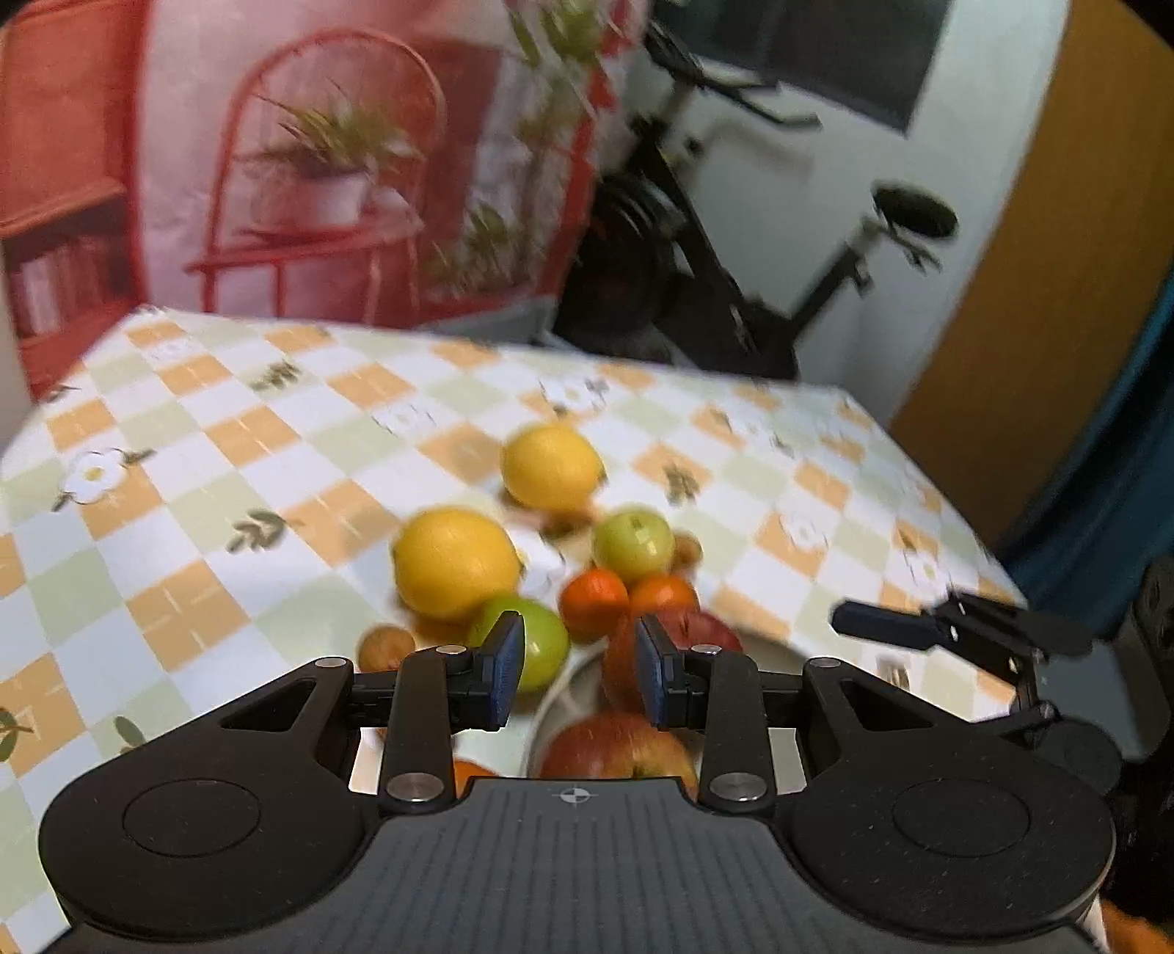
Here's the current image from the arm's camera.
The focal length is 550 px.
**Question:** If someone said the lemon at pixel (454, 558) is to the right of the orange at pixel (662, 591) in this photo, would they be wrong?
**Answer:** yes

**Question:** If I'm facing the camera, should I look to my right or left of the lemon to find the orange at pixel (662, 591)?
**Answer:** left

**Question:** Does `assert z(the dark red apple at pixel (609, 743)) <= z(the orange at pixel (662, 591))` pass, with z the distance along the camera's optical axis?
**Answer:** yes

